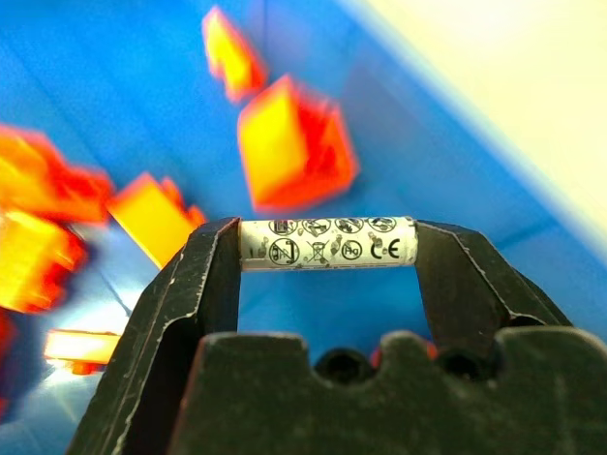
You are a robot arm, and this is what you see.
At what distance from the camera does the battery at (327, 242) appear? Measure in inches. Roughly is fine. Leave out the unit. 4
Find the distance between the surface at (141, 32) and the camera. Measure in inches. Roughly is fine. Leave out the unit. 7
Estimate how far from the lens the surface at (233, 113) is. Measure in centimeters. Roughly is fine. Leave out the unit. 17
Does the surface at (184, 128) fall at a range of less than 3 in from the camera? No.
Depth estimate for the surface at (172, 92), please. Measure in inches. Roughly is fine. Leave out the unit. 7
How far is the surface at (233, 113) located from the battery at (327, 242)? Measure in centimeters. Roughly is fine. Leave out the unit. 9
